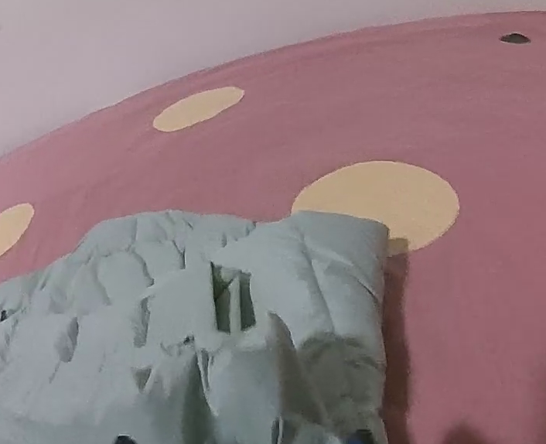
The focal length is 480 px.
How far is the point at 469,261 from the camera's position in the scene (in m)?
0.246

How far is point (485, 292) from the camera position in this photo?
0.225 m

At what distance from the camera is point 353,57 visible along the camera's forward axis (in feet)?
1.726

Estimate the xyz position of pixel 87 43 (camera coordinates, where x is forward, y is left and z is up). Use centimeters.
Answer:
(66.7, 27.7, 28.9)

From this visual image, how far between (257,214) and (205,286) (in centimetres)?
10.2

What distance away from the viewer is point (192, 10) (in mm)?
647

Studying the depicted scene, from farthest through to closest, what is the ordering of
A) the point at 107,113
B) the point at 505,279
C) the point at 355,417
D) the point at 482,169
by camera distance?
the point at 107,113
the point at 482,169
the point at 505,279
the point at 355,417

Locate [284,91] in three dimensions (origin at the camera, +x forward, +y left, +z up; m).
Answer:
(0.495, -0.013, 0.139)

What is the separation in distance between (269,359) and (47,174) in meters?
0.488

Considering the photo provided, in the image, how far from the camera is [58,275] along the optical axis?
1.037ft

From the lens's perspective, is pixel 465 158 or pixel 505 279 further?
pixel 465 158

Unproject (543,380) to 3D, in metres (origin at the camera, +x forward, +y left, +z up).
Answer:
(0.177, -0.121, -0.063)

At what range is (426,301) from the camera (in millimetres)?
233

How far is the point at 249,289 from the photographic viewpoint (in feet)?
0.799

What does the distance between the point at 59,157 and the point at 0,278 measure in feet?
0.777

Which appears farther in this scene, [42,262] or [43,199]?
[43,199]

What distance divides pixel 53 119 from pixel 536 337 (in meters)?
0.763

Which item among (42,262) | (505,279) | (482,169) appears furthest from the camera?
(42,262)

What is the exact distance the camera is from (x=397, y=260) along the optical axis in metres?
0.262

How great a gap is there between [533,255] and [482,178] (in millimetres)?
79

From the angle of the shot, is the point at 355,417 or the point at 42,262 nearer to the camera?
the point at 355,417

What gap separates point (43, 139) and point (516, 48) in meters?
0.666

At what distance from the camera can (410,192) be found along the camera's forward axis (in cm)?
30.6
